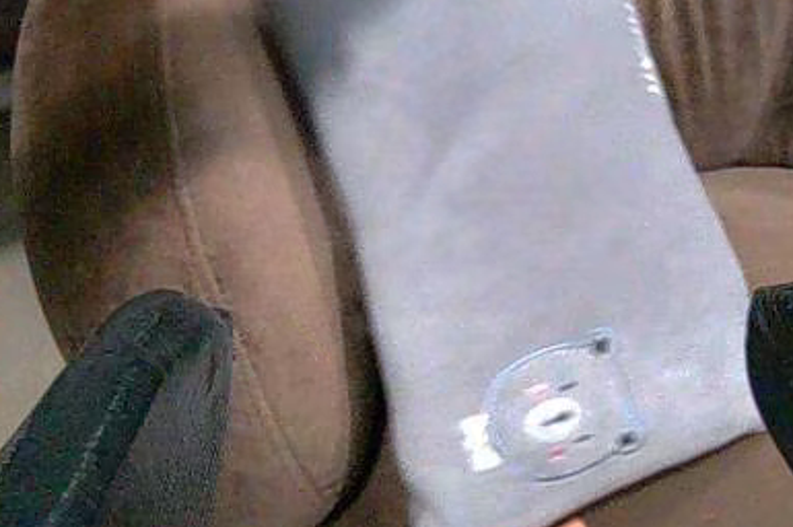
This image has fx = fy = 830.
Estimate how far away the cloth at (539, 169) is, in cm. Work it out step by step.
True size ≈ 21.0 cm
Endpoints: (353, 224), (673, 130)
Apparent size = √((673 − 353)² + (224 − 130)²) = 334 px
Depth = focal length × true size / apparent size = 830 × 21.0 / 334 = 52.2 cm
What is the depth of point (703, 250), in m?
0.505
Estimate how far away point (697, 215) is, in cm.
51.3
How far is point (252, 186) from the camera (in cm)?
46.9
